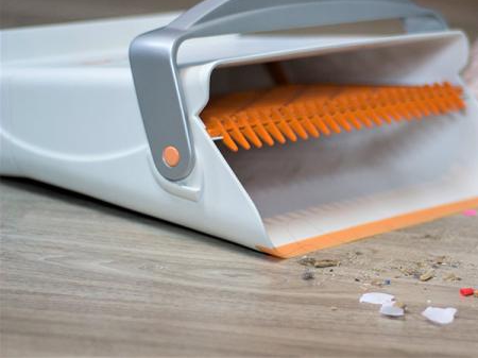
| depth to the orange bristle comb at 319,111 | 1.37 metres. |
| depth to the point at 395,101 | 1.44 metres. |
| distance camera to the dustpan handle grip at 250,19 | 1.34 metres. |
